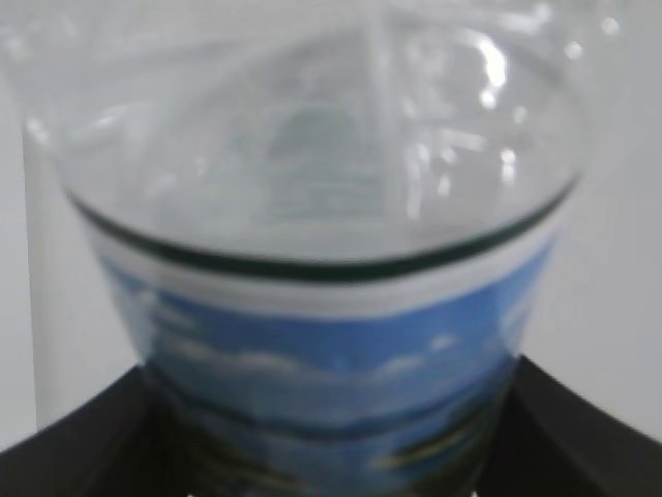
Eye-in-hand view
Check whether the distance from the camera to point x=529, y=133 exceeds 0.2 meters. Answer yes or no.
yes
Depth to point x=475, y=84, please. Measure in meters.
0.368
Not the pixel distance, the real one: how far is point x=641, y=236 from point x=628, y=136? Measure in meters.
0.066
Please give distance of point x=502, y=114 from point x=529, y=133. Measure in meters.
0.023
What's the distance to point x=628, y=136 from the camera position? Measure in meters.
0.333
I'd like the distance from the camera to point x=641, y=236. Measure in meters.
0.330
